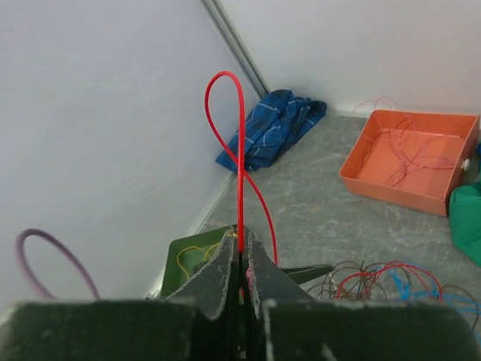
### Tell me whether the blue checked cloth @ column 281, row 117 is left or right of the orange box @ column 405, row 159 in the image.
left

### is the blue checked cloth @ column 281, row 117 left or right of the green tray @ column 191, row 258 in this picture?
right

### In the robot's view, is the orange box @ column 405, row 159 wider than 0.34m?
no

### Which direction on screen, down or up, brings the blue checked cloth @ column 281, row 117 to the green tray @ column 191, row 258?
down

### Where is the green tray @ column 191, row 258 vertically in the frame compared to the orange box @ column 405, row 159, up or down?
down

